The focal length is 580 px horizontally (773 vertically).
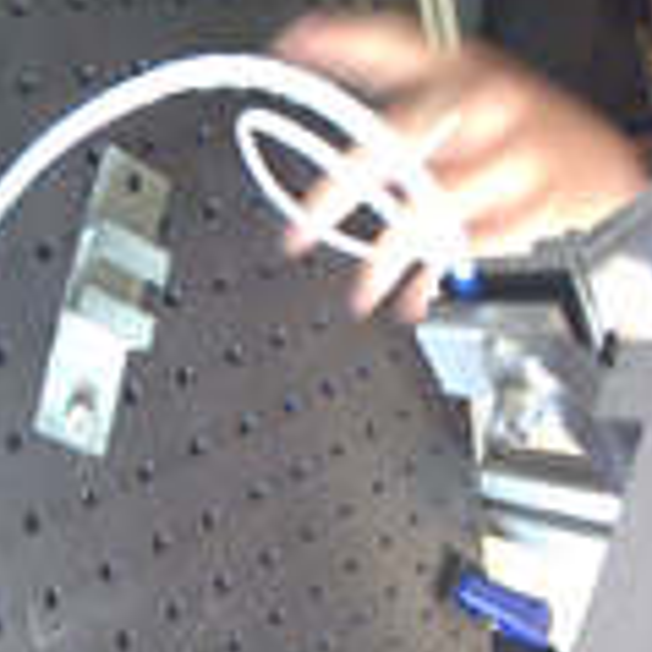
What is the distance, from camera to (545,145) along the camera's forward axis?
256 millimetres

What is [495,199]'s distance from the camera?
25.4 centimetres

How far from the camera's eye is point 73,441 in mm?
208

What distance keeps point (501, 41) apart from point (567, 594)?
136.0 cm

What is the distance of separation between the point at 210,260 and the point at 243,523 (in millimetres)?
91

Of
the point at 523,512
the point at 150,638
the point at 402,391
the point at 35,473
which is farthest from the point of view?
the point at 523,512

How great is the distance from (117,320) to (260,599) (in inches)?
5.05

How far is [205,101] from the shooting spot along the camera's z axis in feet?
0.804

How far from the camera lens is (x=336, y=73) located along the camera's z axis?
0.285 metres

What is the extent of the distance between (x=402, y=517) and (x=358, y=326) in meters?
0.090

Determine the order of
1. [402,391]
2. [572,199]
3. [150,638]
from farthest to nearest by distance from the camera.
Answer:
1. [402,391]
2. [572,199]
3. [150,638]

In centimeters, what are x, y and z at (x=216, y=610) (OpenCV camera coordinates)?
(-5.0, 9.8, 24.7)

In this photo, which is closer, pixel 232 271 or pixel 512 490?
pixel 232 271

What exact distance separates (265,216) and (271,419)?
7.1 cm

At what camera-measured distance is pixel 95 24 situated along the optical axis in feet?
0.697

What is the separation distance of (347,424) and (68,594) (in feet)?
0.500

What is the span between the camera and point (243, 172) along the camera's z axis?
25.8cm

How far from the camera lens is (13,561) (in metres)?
0.192

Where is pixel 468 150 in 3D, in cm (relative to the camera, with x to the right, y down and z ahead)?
(6.6, -6.1, 25.6)

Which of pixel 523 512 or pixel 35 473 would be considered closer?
pixel 35 473

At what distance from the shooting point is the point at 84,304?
0.186m

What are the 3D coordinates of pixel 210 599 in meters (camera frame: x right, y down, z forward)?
(-0.052, 0.093, 0.246)

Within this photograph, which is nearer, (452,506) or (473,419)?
(452,506)
